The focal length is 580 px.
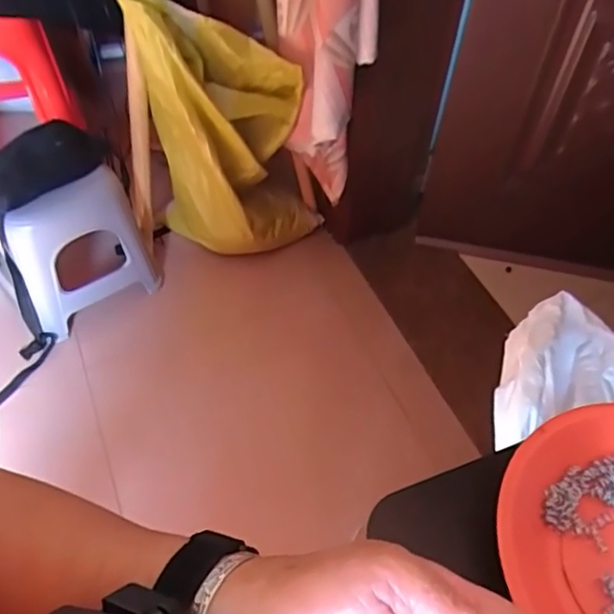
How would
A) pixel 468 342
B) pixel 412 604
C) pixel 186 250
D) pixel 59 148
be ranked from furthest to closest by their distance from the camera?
pixel 186 250
pixel 468 342
pixel 59 148
pixel 412 604

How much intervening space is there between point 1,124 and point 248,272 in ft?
3.06

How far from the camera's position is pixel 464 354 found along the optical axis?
1.39m

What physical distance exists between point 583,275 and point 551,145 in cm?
38.7

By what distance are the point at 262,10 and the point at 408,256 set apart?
0.68 m

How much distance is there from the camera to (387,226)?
159.4 centimetres

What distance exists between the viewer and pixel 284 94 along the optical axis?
1267mm

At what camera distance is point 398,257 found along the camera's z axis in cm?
153.2

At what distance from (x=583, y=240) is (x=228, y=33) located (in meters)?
0.99

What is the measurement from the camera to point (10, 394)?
1.25 metres

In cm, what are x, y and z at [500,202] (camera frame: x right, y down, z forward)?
(49.3, -26.4, 147.4)

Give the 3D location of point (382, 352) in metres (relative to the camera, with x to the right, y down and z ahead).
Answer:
(0.175, 0.105, 1.329)

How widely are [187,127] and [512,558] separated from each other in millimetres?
1144

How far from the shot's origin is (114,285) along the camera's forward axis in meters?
1.33

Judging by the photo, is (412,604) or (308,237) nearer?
(412,604)

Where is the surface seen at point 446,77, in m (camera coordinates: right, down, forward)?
(0.307, -0.503, 1.294)

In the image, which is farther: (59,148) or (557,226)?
(557,226)

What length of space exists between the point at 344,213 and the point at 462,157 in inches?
13.14

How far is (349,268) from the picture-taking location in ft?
4.99

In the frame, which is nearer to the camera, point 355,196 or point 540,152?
point 540,152

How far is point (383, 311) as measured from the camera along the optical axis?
139.5 centimetres

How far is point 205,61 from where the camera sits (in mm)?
1212

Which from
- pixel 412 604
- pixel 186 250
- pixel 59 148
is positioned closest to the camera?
pixel 412 604
